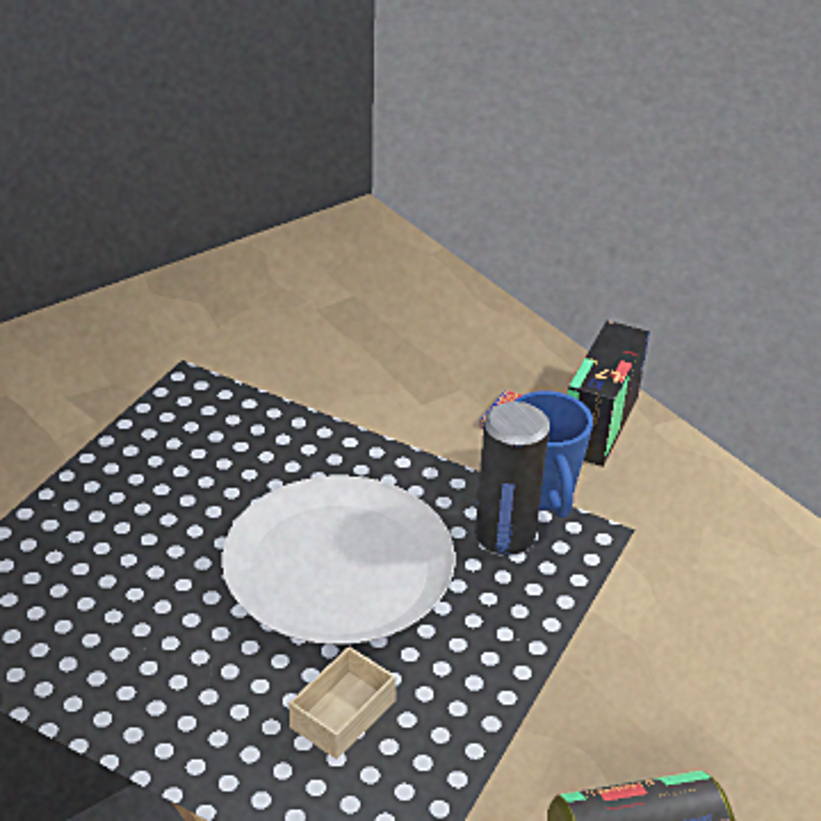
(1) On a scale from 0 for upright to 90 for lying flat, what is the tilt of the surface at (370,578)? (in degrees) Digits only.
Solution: 90
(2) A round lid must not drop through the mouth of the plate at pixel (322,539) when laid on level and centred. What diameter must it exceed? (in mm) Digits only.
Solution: 192
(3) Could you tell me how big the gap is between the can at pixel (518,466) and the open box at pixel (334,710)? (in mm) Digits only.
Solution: 174
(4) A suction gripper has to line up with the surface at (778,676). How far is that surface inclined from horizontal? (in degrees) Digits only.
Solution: 0
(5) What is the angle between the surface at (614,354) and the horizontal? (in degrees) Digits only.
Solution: 0
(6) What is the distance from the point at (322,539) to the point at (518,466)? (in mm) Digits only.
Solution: 190
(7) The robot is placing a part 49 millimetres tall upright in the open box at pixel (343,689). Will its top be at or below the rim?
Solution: No
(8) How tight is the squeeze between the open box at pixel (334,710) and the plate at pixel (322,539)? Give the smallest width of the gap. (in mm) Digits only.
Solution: 11
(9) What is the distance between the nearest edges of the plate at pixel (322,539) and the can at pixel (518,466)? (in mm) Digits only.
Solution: 26
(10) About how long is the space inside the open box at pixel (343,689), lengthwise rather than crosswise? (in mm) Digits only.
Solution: 66
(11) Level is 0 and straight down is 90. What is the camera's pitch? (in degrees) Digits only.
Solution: 39
